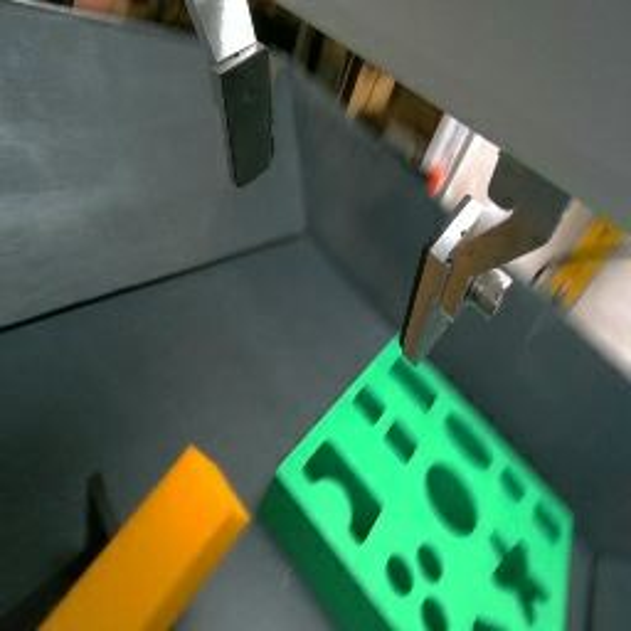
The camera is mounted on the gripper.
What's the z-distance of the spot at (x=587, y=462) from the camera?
about 45 centimetres

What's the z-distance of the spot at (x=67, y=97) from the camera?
about 37 centimetres

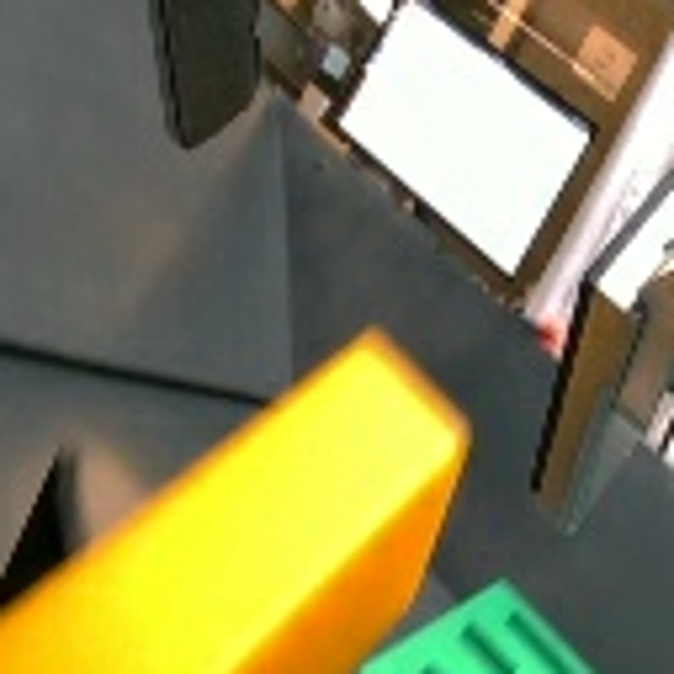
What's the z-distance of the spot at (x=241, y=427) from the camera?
about 55 centimetres

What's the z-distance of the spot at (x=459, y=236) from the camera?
about 250 centimetres

